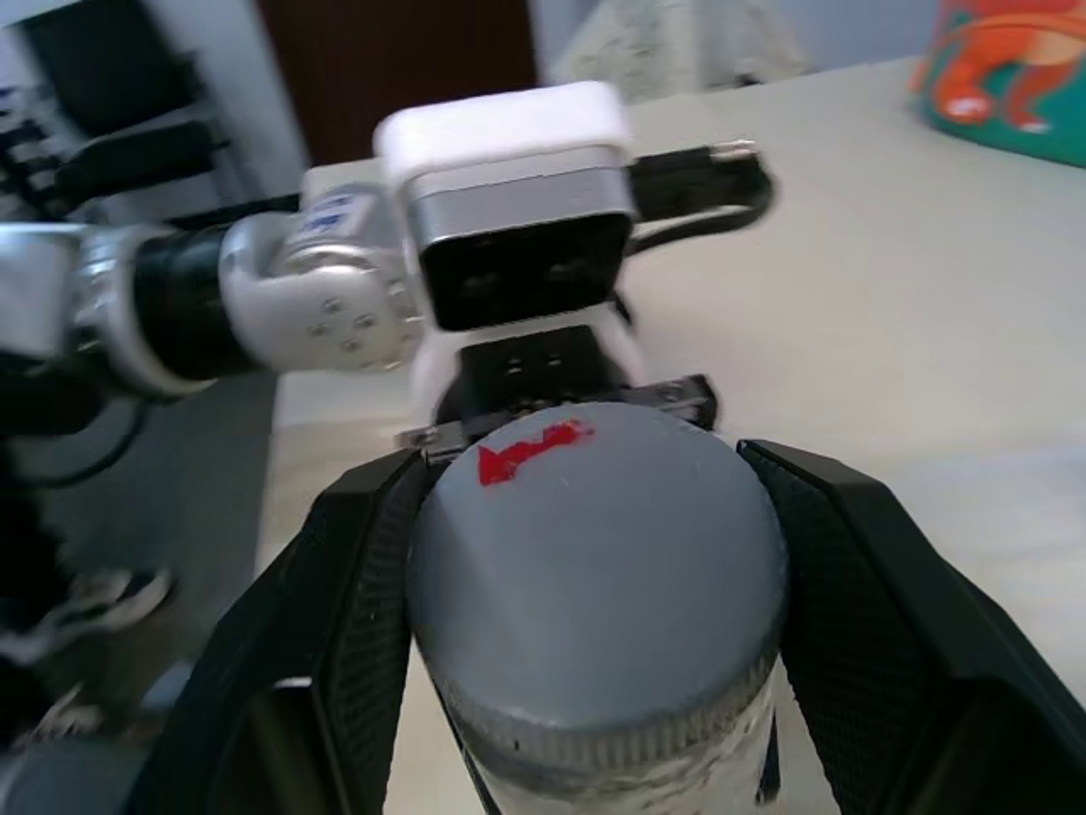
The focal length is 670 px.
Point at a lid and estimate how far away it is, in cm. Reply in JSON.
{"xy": [594, 562], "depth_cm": 7.9}
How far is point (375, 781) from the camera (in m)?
0.073
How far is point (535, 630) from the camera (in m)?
0.075
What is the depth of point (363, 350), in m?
0.235
